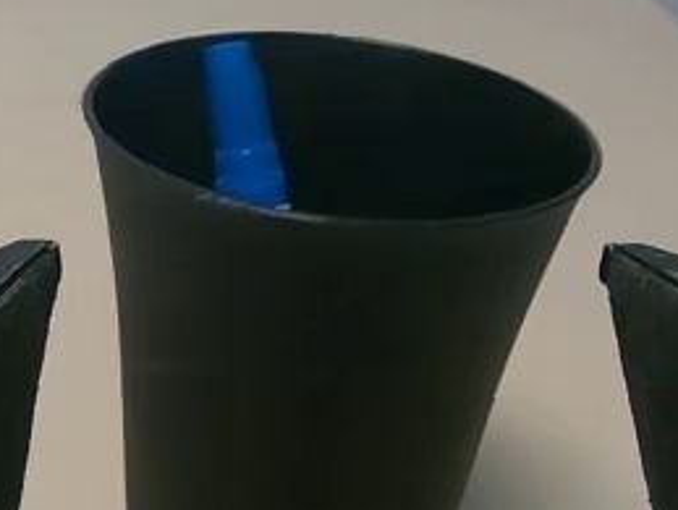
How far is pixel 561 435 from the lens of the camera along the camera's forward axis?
29.7 cm

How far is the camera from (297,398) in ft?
0.508

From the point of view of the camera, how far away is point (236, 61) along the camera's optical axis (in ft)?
0.635

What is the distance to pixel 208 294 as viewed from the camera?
0.147 meters

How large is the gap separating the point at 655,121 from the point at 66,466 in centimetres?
38.3

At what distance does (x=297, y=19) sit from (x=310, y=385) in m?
0.504

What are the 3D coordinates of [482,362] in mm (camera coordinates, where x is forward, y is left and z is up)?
(168, -23, -17)

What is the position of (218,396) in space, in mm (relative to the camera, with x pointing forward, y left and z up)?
(157, 18, -21)

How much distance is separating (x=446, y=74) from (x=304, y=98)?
0.092 ft

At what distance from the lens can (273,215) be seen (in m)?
0.135

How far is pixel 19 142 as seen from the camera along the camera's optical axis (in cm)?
41.9

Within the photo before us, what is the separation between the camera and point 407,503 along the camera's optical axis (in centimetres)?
17.8

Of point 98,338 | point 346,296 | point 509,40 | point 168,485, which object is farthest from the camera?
point 509,40

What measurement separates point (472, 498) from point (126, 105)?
143 mm

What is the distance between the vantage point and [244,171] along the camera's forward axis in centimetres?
19.2

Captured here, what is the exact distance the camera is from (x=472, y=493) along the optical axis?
270mm

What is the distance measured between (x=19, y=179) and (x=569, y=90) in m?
0.311

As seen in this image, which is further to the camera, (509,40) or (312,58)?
(509,40)

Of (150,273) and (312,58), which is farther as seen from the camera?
(312,58)

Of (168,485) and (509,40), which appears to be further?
(509,40)

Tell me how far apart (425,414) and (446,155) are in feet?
0.189

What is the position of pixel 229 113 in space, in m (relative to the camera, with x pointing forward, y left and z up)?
(0.193, 0.021, 0.027)

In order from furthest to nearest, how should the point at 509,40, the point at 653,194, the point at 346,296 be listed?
the point at 509,40
the point at 653,194
the point at 346,296
